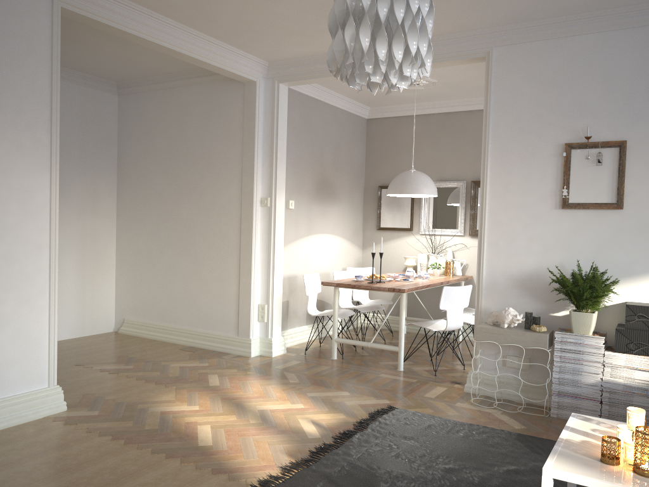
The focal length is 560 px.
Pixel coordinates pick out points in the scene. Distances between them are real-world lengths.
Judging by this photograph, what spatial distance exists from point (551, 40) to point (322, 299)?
361 cm

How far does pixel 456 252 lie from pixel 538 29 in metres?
3.05

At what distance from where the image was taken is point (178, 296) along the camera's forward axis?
5896 millimetres

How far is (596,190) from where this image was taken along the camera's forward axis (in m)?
3.94

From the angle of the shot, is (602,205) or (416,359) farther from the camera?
(416,359)

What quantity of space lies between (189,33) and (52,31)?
1.17 m

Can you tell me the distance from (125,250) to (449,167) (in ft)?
12.7

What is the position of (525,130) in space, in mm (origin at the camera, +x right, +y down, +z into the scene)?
(1491, -907, 4177)

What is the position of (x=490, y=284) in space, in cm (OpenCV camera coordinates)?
(128, 25, 434)

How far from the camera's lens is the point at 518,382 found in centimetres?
422

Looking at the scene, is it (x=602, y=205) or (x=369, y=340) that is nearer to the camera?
(x=602, y=205)

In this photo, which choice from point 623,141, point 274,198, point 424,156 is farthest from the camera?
point 424,156

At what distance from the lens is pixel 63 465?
288 cm

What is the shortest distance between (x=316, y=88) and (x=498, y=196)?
2.63 m

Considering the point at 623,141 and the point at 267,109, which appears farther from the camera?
the point at 267,109

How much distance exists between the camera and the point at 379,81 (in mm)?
1814

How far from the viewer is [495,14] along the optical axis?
3.95 m

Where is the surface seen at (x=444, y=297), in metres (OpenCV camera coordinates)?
(1.04, 0.39, 4.85)

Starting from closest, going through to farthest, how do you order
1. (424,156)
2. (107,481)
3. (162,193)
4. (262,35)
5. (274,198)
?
(107,481), (262,35), (274,198), (162,193), (424,156)

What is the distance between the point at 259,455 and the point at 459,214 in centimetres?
431

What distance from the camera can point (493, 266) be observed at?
14.2 feet

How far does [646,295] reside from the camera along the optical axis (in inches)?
149

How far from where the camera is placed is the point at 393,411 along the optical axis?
12.7 feet
